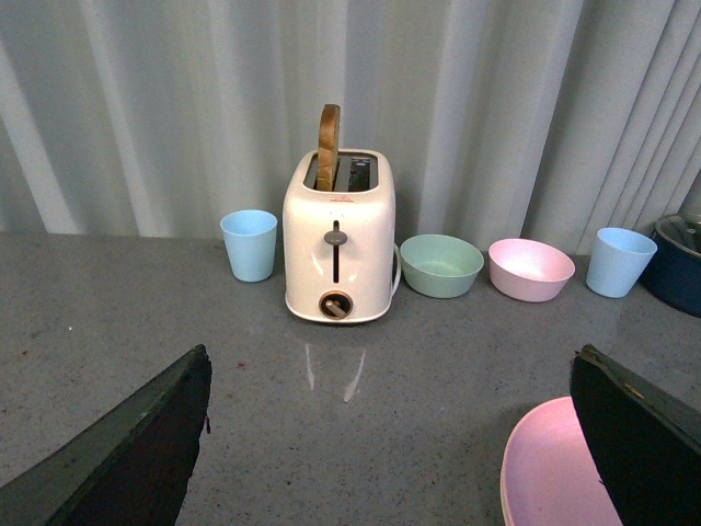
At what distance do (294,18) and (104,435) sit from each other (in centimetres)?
62.1

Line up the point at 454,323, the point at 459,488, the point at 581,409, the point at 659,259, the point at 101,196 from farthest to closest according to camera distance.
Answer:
the point at 101,196 > the point at 659,259 > the point at 454,323 > the point at 459,488 > the point at 581,409

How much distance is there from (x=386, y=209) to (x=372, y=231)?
0.029 m

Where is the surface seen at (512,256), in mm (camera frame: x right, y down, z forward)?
(250, -19, 675)

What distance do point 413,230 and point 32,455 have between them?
0.559 m

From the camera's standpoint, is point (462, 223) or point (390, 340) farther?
point (462, 223)

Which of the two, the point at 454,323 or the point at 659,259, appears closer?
the point at 454,323

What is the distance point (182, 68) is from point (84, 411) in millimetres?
456

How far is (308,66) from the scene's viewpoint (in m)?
0.602

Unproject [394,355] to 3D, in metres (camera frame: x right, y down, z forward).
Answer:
(0.052, 0.100, 0.507)

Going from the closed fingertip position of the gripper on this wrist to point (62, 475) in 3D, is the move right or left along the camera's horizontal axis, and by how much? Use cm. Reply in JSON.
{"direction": "left", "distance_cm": 5.0}

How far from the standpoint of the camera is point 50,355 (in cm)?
48.9

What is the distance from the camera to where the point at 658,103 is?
0.580 meters

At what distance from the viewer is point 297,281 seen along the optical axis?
512mm

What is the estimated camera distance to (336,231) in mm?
456

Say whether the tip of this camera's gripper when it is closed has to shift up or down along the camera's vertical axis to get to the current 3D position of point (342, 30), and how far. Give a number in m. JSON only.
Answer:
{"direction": "up", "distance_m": 0.332}

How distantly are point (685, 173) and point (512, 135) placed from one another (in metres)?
0.276

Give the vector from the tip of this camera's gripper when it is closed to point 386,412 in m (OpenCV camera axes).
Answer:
(0.027, 0.121, 0.333)

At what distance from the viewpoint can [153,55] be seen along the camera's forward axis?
0.593 meters

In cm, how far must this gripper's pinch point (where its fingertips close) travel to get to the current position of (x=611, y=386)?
4.5

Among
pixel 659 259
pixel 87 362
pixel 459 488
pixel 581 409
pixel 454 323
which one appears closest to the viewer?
pixel 581 409

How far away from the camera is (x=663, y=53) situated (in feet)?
1.796

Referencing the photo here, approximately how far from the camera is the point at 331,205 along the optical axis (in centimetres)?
46.5

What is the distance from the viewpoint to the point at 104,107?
62.5 centimetres

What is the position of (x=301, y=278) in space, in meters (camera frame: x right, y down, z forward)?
(-0.056, 0.011, 0.506)

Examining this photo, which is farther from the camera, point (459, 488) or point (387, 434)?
point (387, 434)

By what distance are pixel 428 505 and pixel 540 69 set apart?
0.526 m
